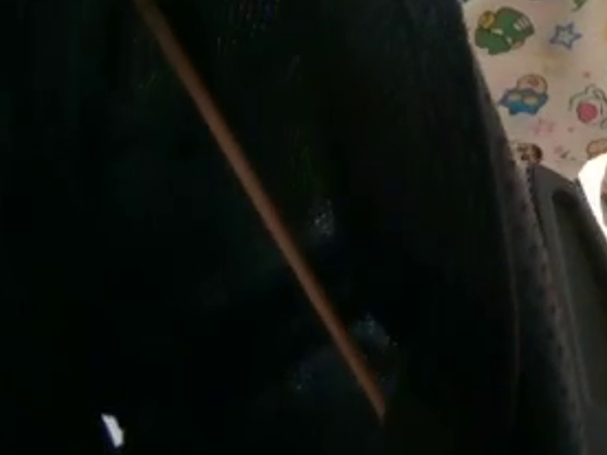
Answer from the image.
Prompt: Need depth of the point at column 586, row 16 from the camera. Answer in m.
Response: About 0.567 m.

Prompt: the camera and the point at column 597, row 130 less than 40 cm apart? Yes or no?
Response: no

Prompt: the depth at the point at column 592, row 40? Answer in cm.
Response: The camera is 58.4 cm from the point at column 592, row 40.

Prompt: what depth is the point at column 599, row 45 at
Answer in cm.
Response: About 58.8 cm.

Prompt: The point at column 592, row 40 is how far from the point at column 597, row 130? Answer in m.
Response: Estimated: 0.113 m.

